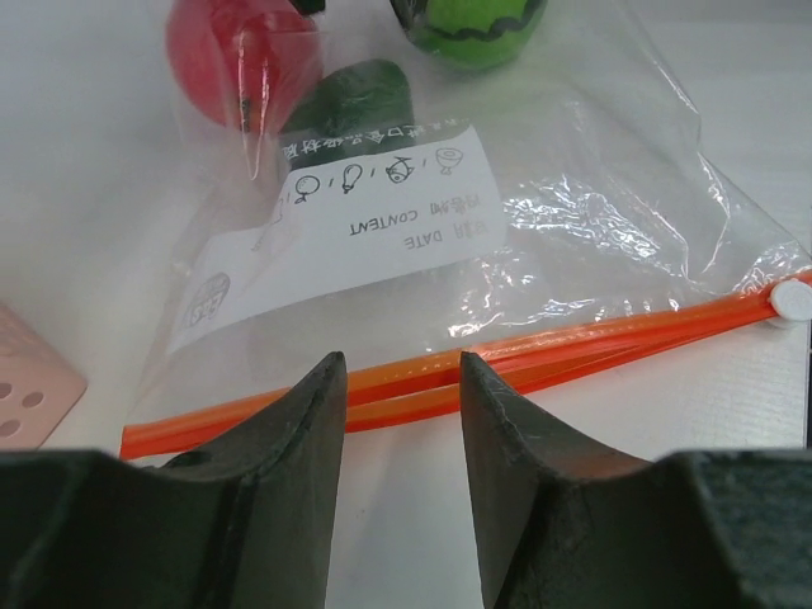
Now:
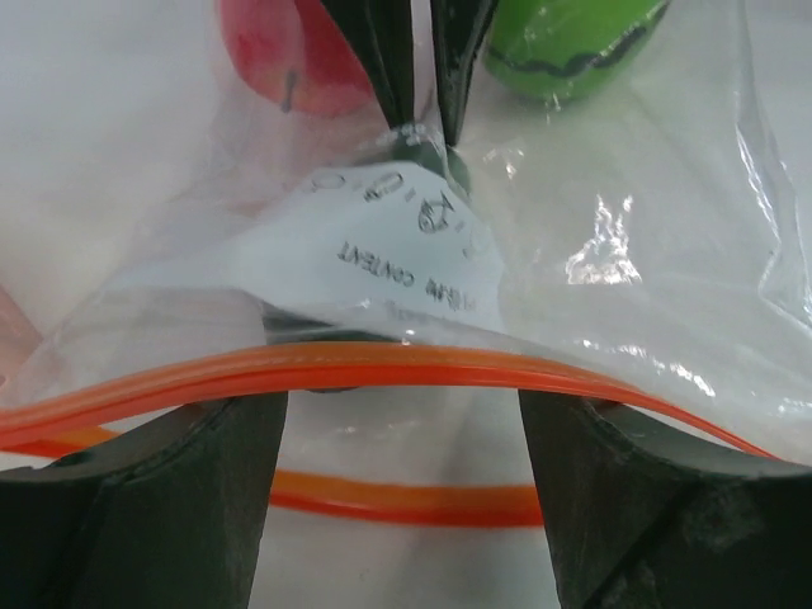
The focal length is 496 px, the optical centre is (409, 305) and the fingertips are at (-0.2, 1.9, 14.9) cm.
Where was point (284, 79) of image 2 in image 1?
[241, 106]
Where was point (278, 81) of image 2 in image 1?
[237, 110]
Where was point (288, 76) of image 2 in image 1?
[243, 104]
